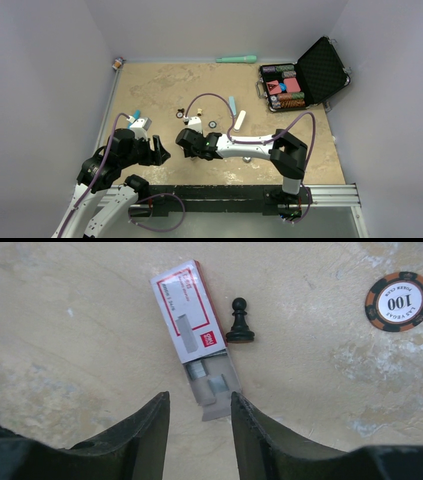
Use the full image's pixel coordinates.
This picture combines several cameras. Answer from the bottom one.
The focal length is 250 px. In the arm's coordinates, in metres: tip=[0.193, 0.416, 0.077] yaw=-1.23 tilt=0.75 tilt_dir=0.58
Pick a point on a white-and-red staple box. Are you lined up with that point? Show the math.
White-and-red staple box: pixel (188, 311)
Spot straight below the gripper: (216, 393)
Offset right in the picture ≈ -0.017 m
Offset up in the picture ≈ 0.063 m
Picture right, in the arm's axes = (cos(yaw), sin(yaw)) = (cos(-1.23), sin(-1.23)) = (0.334, -0.942)
Picture up, in the arm's axes = (-sin(yaw), cos(yaw)) = (0.942, 0.334)
Move = offset right · picture right + offset up · picture up = -0.017 · (0.334, -0.942) + 0.063 · (0.942, 0.334) = (0.054, 0.037) m
Target = tip + move = (0.193, 0.416) + (0.054, 0.037) = (0.247, 0.453) m
Length of the move = √(0.054² + 0.037²) = 0.065 m
Lined up (within 0.02 m)? 0.065 ≥ 0.02, so no
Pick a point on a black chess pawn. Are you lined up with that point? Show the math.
Black chess pawn: pixel (239, 323)
Spot straight below the gripper: (216, 393)
Offset right in the picture ≈ 0.020 m
Offset up in the picture ≈ 0.054 m
Picture right, in the arm's axes = (cos(yaw), sin(yaw)) = (cos(-1.23), sin(-1.23)) = (0.334, -0.942)
Picture up, in the arm's axes = (-sin(yaw), cos(yaw)) = (0.942, 0.334)
Move = offset right · picture right + offset up · picture up = 0.020 · (0.334, -0.942) + 0.054 · (0.942, 0.334) = (0.058, -0.001) m
Target = tip + move = (0.193, 0.416) + (0.058, -0.001) = (0.251, 0.415) m
Length of the move = √(0.058² + (-0.001)²) = 0.058 m
Lined up (within 0.02 m)? 0.058 ≥ 0.02, so no
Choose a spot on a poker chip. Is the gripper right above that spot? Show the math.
Poker chip: pixel (399, 301)
Spot straight below the gripper: (216, 393)
Offset right in the picture ≈ 0.126 m
Offset up in the picture ≈ 0.068 m
Picture right, in the arm's axes = (cos(yaw), sin(yaw)) = (cos(-1.23), sin(-1.23)) = (0.334, -0.942)
Picture up, in the arm's axes = (-sin(yaw), cos(yaw)) = (0.942, 0.334)
Move = offset right · picture right + offset up · picture up = 0.126 · (0.334, -0.942) + 0.068 · (0.942, 0.334) = (0.106, -0.096) m
Target = tip + move = (0.193, 0.416) + (0.106, -0.096) = (0.299, 0.320) m
Length of the move = √(0.106² + (-0.096)²) = 0.143 m
Lined up (within 0.02 m)? 0.143 ≥ 0.02, so no
